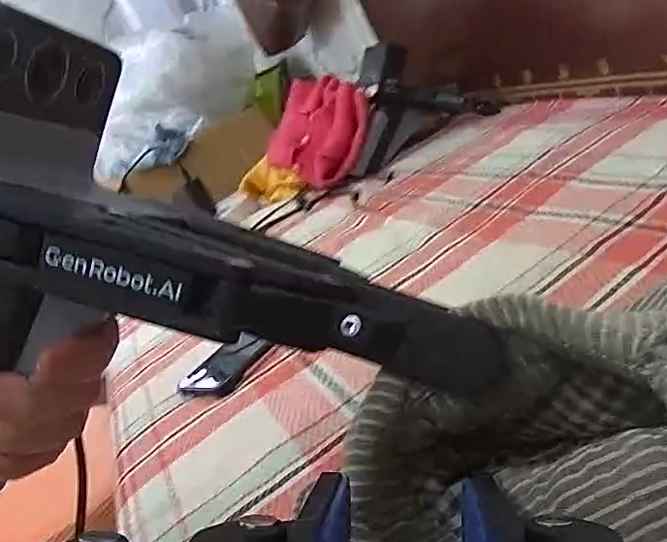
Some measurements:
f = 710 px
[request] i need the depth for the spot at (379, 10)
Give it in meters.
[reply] Roughly 1.124m
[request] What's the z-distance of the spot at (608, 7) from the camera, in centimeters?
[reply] Roughly 66.9cm
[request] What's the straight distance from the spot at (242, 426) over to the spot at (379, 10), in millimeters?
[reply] Roughly 848mm
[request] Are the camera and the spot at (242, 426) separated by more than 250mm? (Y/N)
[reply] Y
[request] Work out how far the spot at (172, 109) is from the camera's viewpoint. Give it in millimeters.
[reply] Roughly 1501mm
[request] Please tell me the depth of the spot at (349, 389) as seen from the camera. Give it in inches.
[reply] Roughly 17.3in
